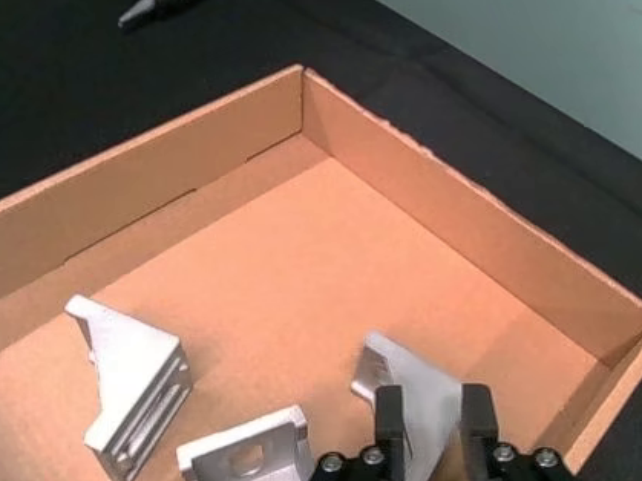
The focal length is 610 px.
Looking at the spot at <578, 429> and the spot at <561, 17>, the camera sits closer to the spot at <578, 429>.
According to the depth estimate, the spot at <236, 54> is 14.3in from the camera.
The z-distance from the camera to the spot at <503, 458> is 5.4in.
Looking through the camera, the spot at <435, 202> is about 10.5in away.
